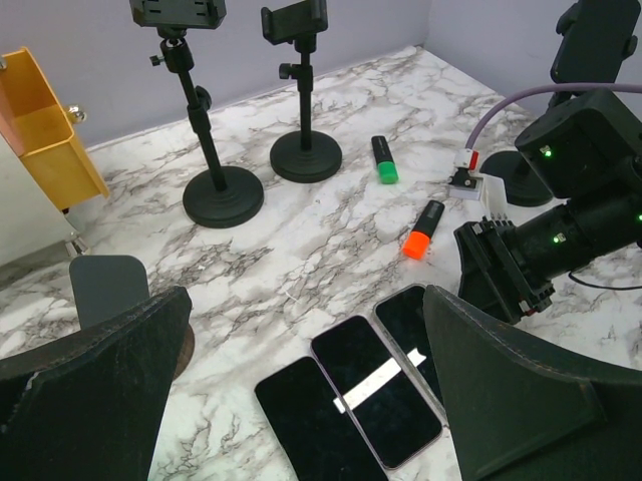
[request] If you stood behind the camera looking the way it points, which hand would be on the side of the round holder @ (215, 209): left or right?
Options: right | left
[reply] left
[request] Where should a highlight box go to cover the round holder @ (215, 209), right or left?
Options: left | right
[reply] left
